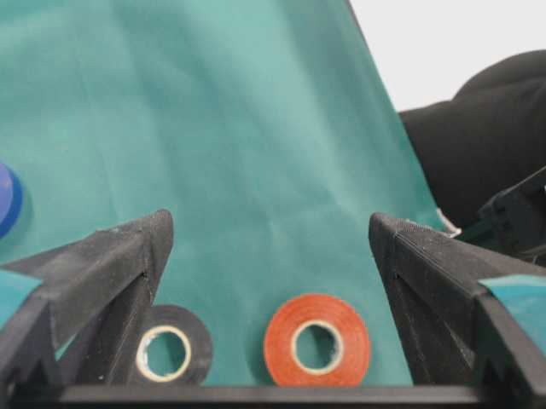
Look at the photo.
(1) How far apart are the red tape located at (317, 340) and pixel (229, 375) in real space, point to point? Reply in plain English.
Solution: 7.0 centimeters
(2) If you stretched a string from pixel (41, 178) straight to pixel (53, 181), how long would it be? Reply in plain English.
Solution: I'd say 1.0 centimeters.
(3) Compute the norm of the vector from pixel (266, 73) to pixel (58, 129). Reply in plain English.
Solution: The distance is about 17.6 centimeters.
(4) What distance separates pixel (392, 188) from pixel (342, 273)? Reply in plain English.
Solution: I'd say 8.0 centimeters.
